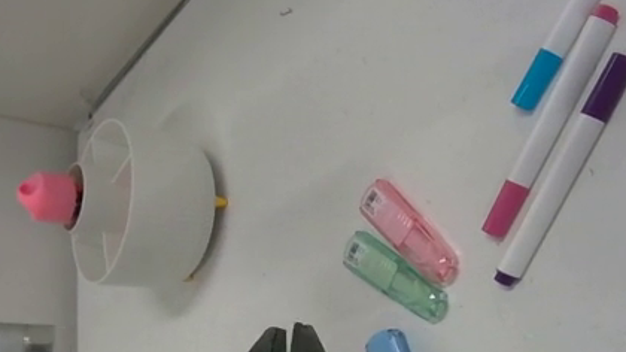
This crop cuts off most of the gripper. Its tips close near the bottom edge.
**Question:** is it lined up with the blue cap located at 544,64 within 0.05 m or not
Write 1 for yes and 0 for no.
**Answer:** 0

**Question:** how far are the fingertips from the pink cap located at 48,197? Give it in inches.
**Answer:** From the end effector fingertips to the pink cap located at 48,197 it is 15.7 in.

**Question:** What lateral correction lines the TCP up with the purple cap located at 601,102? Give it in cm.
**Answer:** Seen from the wrist camera, the purple cap located at 601,102 is offset from the fingertips by 14.2 cm to the right.

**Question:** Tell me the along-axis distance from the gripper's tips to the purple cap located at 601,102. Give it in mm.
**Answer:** The purple cap located at 601,102 lies ahead of the gripper tips, along the gripper axis, by 153 mm.

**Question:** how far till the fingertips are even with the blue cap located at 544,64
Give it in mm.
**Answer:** The remaining forward travel before the fingers are even with the blue cap located at 544,64 is 187 mm.

